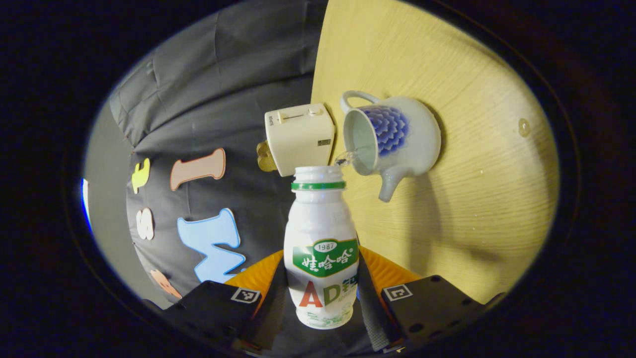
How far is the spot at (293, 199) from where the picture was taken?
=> It's 21.7 inches away.
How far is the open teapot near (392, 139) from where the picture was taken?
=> It's 3.6 inches away.
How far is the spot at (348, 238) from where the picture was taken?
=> It's 4.0 inches away.
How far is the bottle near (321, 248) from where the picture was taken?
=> It's 3.7 inches away.
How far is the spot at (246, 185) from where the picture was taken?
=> It's 21.7 inches away.
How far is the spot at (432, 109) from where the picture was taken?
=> It's 3.7 inches away.
